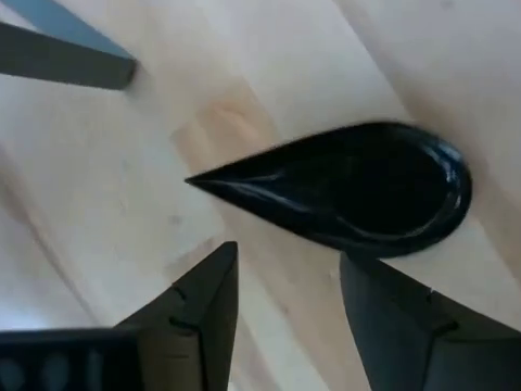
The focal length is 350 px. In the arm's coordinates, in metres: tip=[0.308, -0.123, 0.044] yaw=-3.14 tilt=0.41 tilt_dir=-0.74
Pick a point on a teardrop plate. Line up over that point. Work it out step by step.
Teardrop plate: at (352, 190)
Spot straight below the gripper: (312, 241)
Gap right in the picture ≈ 0.015 m
Gap up in the picture ≈ 0.021 m
Picture right, in the arm's axes = (cos(yaw), sin(yaw)) = (cos(-3.14), sin(-3.14)) = (-1.000, -0.002)
Picture up, in the arm's axes = (-sin(yaw), cos(yaw)) = (0.002, -1.000)
Move = gap right × picture right + gap up × picture up = 0.015 × (-1.000, -0.002) + 0.021 × (0.002, -1.000) = (-0.015, -0.021) m
Goal = tip + move = (0.308, -0.123) + (-0.015, -0.021) = (0.293, -0.144) m
Length of the move = √((-0.015)² + (-0.021)²) = 0.026 m
Already lined up (within 0.02 m)? 0.026 ≥ 0.02, so no
